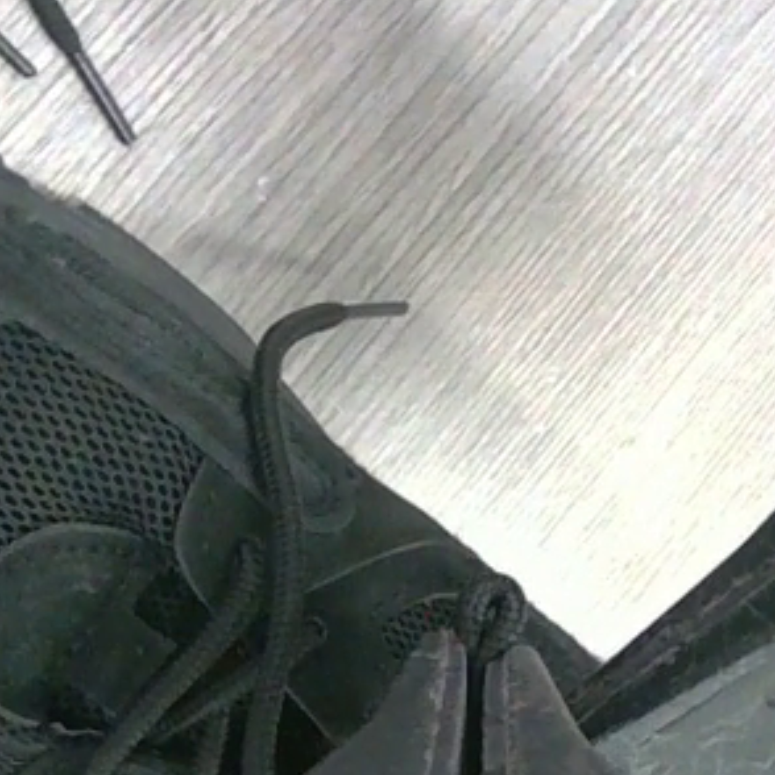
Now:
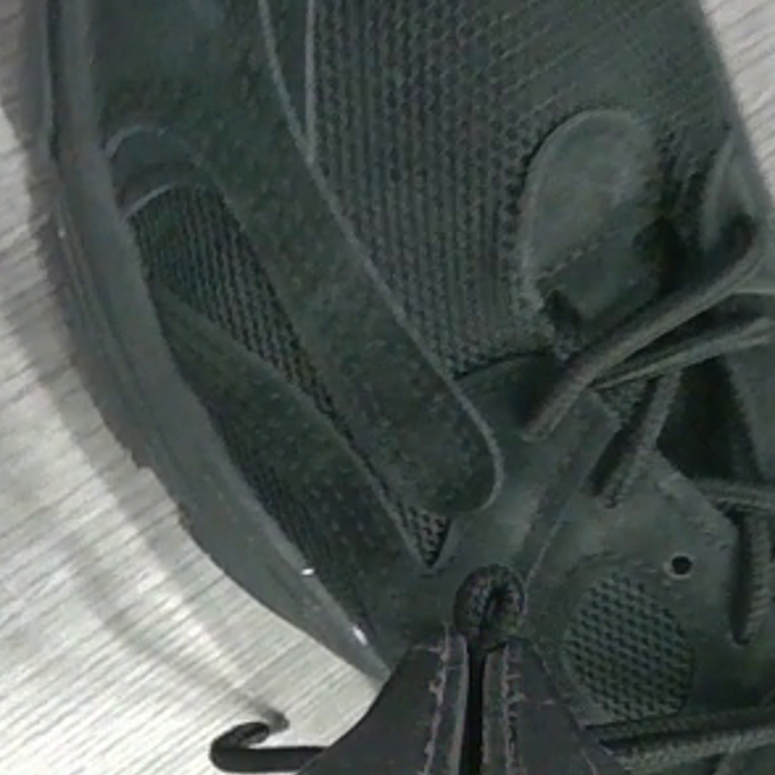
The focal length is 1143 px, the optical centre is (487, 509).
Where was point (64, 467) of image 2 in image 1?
out of view
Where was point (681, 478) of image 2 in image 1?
out of view
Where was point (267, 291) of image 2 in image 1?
out of view
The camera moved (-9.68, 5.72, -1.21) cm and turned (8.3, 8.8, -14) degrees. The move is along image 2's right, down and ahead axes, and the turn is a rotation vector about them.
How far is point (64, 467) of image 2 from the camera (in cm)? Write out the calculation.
Same point in image 1: out of view, so can't triangulate
Depth by eye ≈ 19.2 cm
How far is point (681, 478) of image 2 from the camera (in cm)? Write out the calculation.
Same point in image 1: out of view, so can't triangulate
Depth by eye ≈ 16.2 cm
